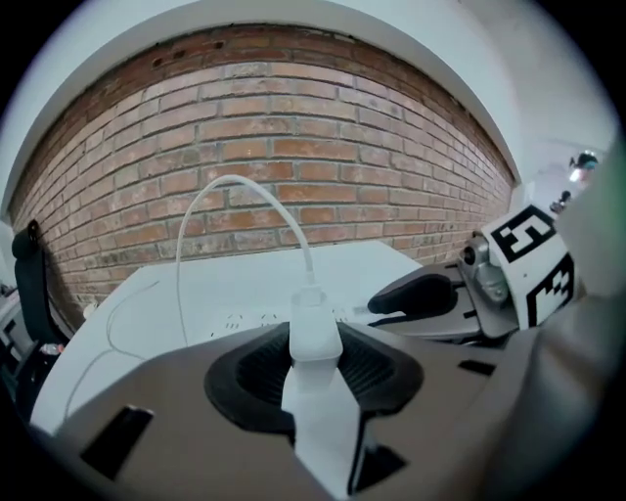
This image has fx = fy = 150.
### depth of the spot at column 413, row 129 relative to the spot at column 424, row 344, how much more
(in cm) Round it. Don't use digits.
Thirty-three centimetres.

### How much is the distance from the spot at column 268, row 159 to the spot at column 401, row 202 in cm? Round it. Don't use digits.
Forty-six centimetres.

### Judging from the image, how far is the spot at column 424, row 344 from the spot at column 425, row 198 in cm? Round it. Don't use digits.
Sixty-six centimetres.

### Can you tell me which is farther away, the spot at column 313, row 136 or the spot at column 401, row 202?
The spot at column 401, row 202.

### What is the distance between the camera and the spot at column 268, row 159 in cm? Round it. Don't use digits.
Thirty-two centimetres.

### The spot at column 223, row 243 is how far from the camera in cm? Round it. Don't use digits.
Thirty-seven centimetres.

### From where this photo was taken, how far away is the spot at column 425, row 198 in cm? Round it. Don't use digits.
Fifty centimetres.

